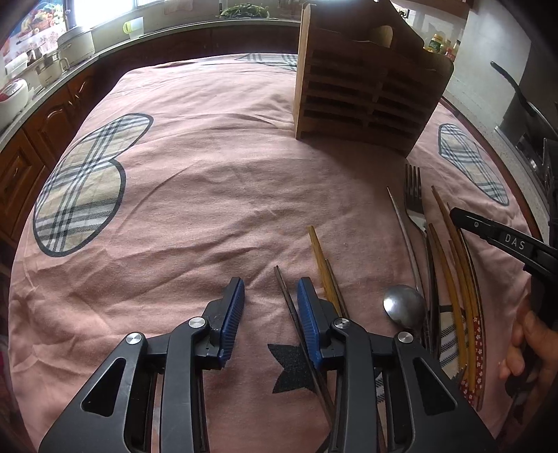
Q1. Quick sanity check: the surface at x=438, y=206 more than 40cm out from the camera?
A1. no

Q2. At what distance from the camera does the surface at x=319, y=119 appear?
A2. around 18.4cm

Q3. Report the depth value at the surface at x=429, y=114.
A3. around 15.3cm

